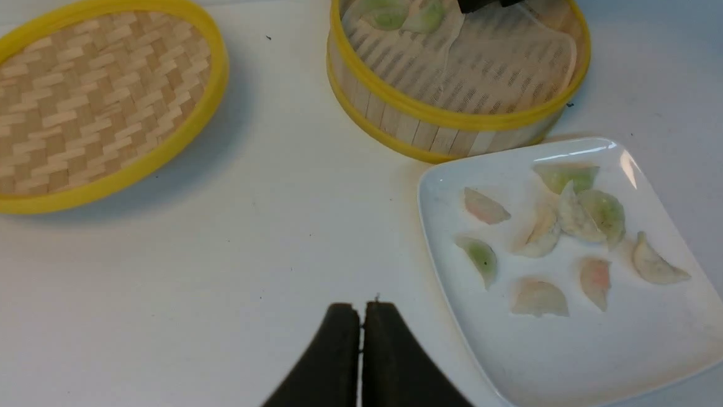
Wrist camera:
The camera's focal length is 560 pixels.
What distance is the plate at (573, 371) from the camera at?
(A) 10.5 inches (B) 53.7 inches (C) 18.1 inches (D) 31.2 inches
C
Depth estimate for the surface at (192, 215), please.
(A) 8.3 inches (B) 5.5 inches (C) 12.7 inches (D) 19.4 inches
D
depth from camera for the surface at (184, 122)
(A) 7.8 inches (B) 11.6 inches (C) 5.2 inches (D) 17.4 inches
D
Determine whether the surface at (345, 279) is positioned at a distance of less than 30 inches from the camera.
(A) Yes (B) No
A
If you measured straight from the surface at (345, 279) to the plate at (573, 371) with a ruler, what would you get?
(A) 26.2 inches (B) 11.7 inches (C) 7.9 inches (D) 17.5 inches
C
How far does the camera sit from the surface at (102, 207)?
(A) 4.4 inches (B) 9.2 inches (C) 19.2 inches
C
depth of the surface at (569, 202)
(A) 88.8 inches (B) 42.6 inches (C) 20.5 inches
C
